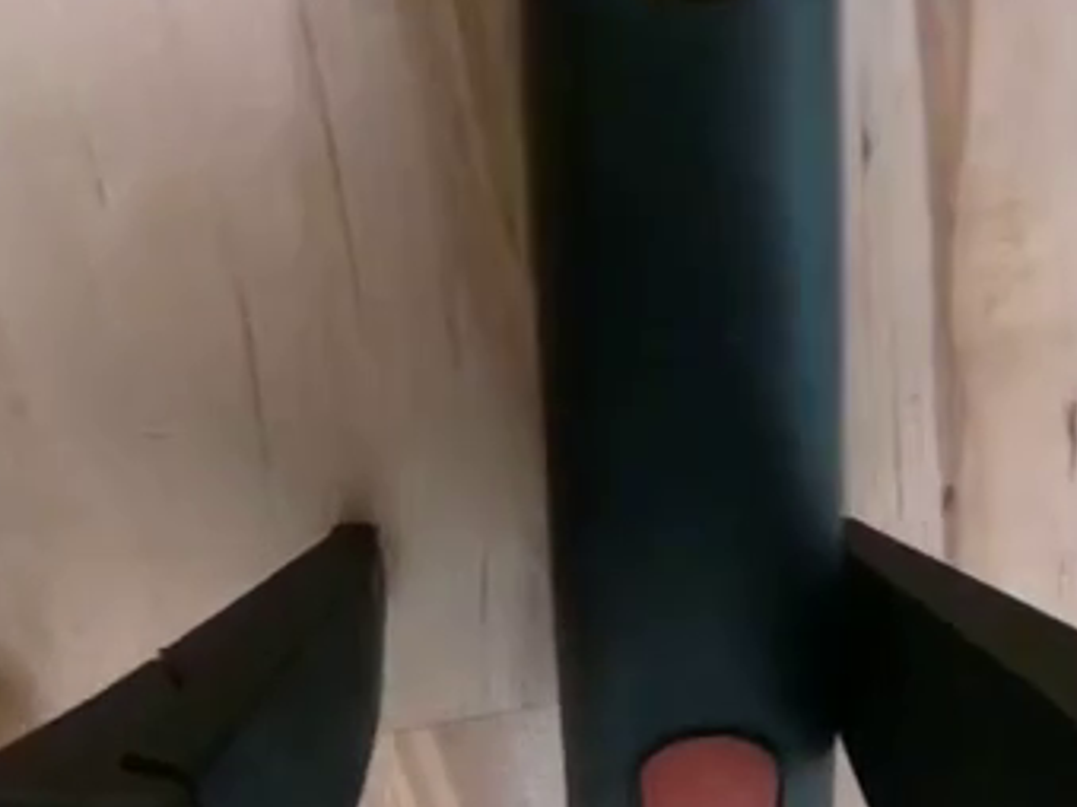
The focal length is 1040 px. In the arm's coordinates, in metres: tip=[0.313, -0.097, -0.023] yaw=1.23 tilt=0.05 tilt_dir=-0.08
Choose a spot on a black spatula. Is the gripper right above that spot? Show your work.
Black spatula: pixel (681, 446)
Spot straight below the gripper: (615, 559)
Error right in the image ~ 0.002 m
Error up in the image ~ 0.023 m
Image right, in the arm's axes = (cos(yaw), sin(yaw)) = (cos(1.23), sin(1.23)) = (0.334, 0.942)
Image up, in the arm's axes = (-sin(yaw), cos(yaw)) = (-0.942, 0.334)
Move = error right * image right + error up * image up = 0.002 * (0.334, 0.942) + 0.023 * (-0.942, 0.334) = (-0.021, 0.010) m
Target = tip + move = (0.313, -0.097) + (-0.021, 0.010) = (0.292, -0.087) m
Distance to move = sqrt((-0.021)**2 + 0.010**2) = 0.023 m
Lined up (within 0.02 m)? 0.023 >= 0.02, so no
